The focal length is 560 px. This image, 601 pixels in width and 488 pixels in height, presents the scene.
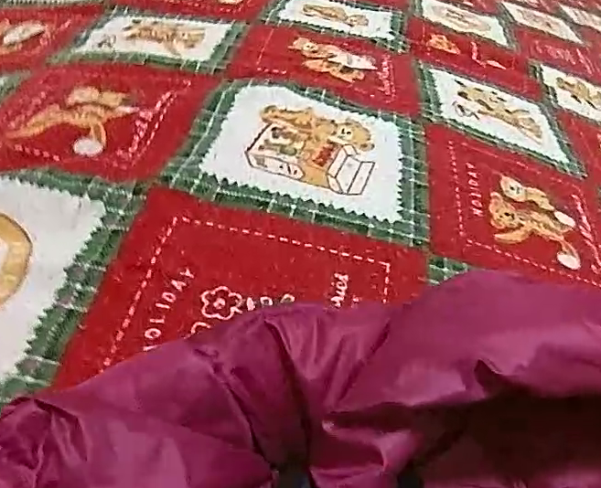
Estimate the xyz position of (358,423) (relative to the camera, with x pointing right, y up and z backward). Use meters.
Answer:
(0.011, -0.033, -0.101)

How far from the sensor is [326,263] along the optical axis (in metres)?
0.182

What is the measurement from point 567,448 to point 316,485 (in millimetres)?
59

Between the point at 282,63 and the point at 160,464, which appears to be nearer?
the point at 160,464

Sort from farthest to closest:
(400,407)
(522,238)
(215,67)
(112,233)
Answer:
(215,67), (522,238), (112,233), (400,407)

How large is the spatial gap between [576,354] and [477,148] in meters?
0.176

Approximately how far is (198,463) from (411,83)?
25.1 centimetres

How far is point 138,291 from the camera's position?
160 millimetres

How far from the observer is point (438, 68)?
334mm

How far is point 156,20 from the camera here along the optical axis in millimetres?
313

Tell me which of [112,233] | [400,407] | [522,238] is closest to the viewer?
[400,407]

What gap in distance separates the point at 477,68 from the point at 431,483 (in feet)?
1.017

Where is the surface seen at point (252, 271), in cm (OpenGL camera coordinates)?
(-1.5, -0.8, -17.3)

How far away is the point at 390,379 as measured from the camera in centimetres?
10.2

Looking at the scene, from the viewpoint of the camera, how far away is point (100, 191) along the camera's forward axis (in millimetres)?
189

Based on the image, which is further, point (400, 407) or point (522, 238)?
point (522, 238)

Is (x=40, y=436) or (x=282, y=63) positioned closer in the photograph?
(x=40, y=436)

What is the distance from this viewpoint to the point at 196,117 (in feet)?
0.763

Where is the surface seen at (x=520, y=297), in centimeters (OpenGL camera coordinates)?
(4.6, -1.0, -11.3)

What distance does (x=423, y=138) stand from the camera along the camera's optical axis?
0.838ft

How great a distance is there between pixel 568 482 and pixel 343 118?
18.6 centimetres

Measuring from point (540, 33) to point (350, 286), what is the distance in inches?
16.50

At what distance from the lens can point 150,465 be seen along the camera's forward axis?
0.332 feet
